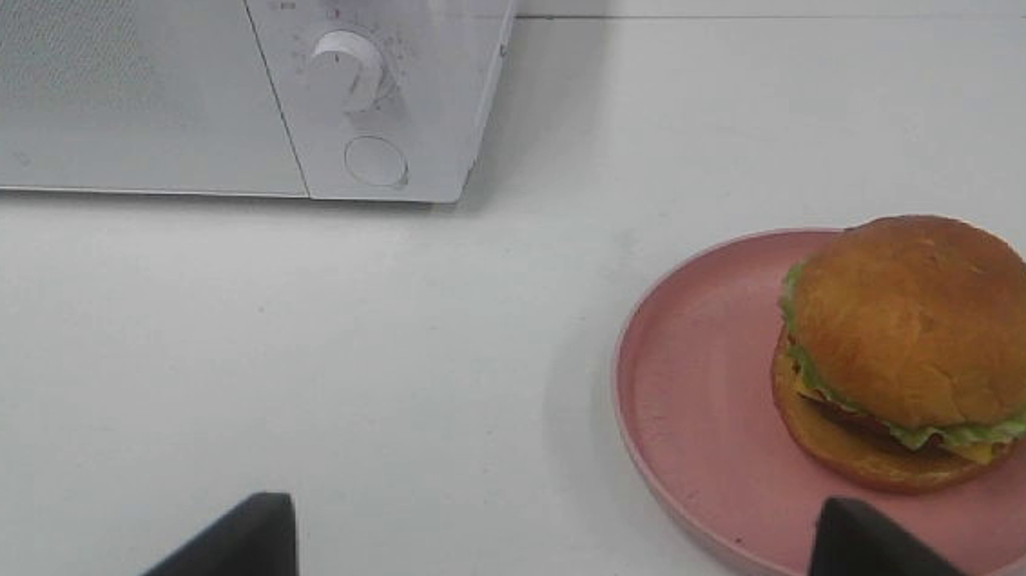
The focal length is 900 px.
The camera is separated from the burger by 13.2 inches.
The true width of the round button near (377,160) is 1.3 inches.
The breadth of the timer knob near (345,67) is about 1.5 inches.
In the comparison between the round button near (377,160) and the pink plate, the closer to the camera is the pink plate.
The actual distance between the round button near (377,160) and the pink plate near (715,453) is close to 9.8 inches.
